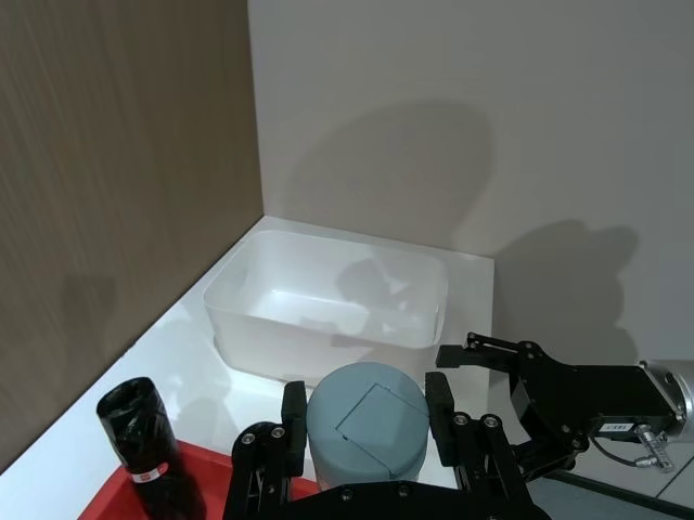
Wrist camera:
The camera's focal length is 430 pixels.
Euclidean the spot at (451,479)–the spot at (334,394) (m): 0.36
foreground pick, the spot at (270,355) vs the spot at (376,499): spot at (376,499)
the spot at (309,363) range from camera (m): 0.53
the spot at (123,245) range from camera (m): 0.57
